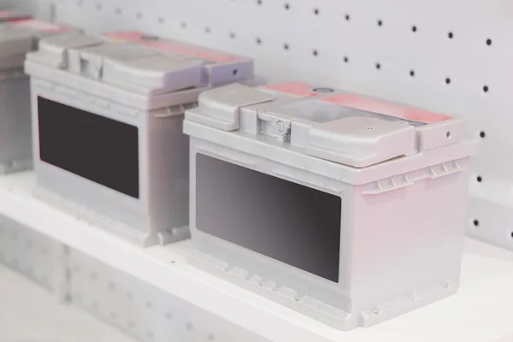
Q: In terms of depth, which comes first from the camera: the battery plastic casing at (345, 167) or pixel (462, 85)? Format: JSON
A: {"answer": "battery plastic casing at (345, 167)"}
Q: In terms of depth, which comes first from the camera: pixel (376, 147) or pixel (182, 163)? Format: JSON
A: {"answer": "pixel (376, 147)"}
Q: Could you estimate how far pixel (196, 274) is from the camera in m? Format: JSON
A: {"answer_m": 1.57}
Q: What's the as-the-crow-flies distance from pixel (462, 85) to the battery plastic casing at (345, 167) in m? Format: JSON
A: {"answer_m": 0.32}
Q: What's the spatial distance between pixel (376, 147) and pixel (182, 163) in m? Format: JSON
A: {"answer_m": 0.37}
